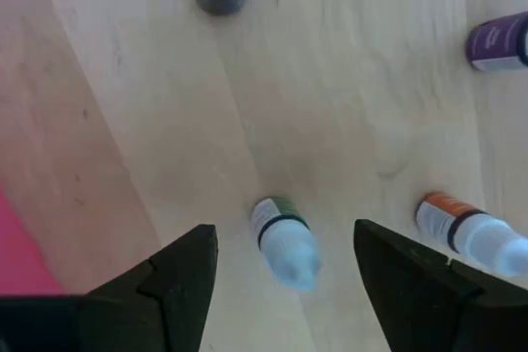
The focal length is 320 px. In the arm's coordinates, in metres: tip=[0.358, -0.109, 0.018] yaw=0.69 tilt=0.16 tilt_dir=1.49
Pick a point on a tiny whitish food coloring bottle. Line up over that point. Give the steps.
Tiny whitish food coloring bottle: pixel (458, 225)
Where the gripper would land: (287, 230)
Gap right in the image ~ 0.064 m
Gap up in the image ~ -0.001 m
Image right, in the arm's axes = (cos(yaw), sin(yaw)) = (cos(0.69), sin(0.69)) = (0.771, 0.637)
Image up, in the arm's axes = (-sin(yaw), cos(yaw)) = (-0.637, 0.771)
Move = gap right * image right + gap up * image up = 0.064 * (0.771, 0.637) + (-0.001) * (-0.637, 0.771) = (0.050, 0.040) m
New position = tip + move = (0.358, -0.109) + (0.050, 0.040) = (0.408, -0.069) m
Length of the move = sqrt(0.050**2 + 0.040**2) = 0.064 m
Lined up to begin with (within 0.02 m)? 0.064 >= 0.02, so no
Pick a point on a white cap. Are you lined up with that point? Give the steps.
White cap: pixel (495, 245)
Where the gripper would land: (287, 230)
Gap right in the image ~ 0.068 m
Gap up in the image ~ -0.003 m
Image right, in the arm's axes = (cos(yaw), sin(yaw)) = (cos(0.69), sin(0.69)) = (0.771, 0.637)
Image up, in the arm's axes = (-sin(yaw), cos(yaw)) = (-0.637, 0.771)
Move = gap right * image right + gap up * image up = 0.068 * (0.771, 0.637) + (-0.003) * (-0.637, 0.771) = (0.054, 0.041) m
New position = tip + move = (0.358, -0.109) + (0.054, 0.041) = (0.412, -0.068) m
Length of the move = sqrt(0.054**2 + 0.041**2) = 0.068 m
Lined up (within 0.02 m)? 0.068 >= 0.02, so no
